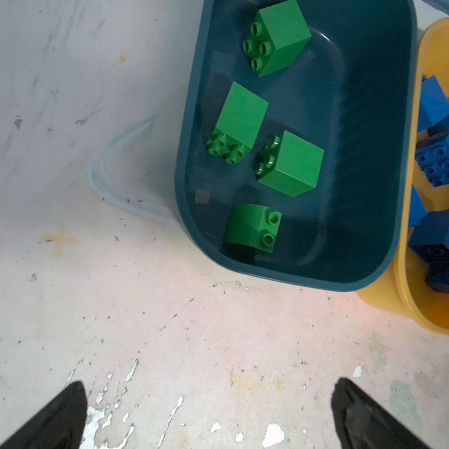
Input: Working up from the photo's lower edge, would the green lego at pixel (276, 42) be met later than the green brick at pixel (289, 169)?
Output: yes
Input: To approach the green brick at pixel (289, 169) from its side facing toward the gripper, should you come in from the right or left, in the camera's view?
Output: left
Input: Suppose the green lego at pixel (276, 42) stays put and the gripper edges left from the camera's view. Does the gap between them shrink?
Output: no
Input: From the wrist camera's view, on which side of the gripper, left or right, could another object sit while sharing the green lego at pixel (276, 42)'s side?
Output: right
